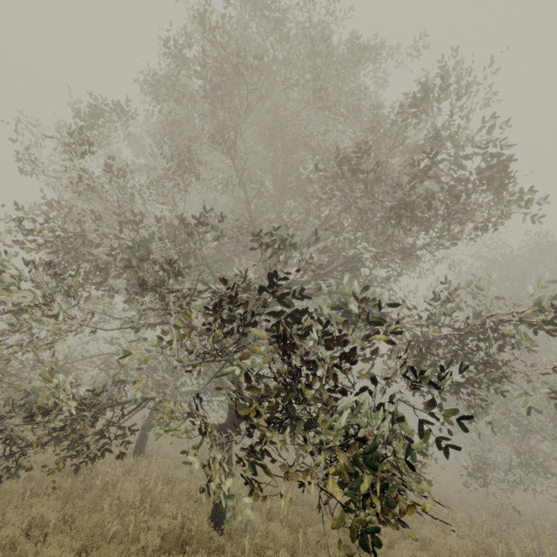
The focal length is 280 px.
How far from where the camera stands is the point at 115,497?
6.60 m

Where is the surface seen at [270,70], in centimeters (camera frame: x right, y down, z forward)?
(-26, -651, 873)

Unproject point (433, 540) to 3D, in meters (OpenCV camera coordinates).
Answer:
(4.59, 7.73, 8.23)

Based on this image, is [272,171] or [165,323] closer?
[165,323]

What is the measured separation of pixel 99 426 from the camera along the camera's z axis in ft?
49.5

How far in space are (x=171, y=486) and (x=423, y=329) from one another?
8654 mm

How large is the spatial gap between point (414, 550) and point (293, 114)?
13.0 metres

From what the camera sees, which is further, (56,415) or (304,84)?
(304,84)

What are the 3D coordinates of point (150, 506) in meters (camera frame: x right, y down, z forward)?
(-3.11, 5.54, 6.75)

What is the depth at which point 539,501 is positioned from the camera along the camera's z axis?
16.4 meters

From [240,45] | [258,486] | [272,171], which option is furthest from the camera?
[272,171]

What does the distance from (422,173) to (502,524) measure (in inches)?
529

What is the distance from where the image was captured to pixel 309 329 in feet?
12.0

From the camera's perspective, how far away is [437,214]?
22.3ft

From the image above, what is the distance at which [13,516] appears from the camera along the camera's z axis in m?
5.85

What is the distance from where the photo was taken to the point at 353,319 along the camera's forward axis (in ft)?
20.3

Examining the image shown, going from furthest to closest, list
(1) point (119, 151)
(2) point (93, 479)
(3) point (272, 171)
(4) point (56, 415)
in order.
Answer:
(1) point (119, 151) > (3) point (272, 171) > (2) point (93, 479) > (4) point (56, 415)

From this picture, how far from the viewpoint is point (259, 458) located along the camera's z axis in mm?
3920

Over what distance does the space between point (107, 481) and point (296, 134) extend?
1211 centimetres

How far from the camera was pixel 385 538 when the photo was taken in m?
7.98

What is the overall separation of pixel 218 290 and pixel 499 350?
5.55 m

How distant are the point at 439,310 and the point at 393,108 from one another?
8.11 meters
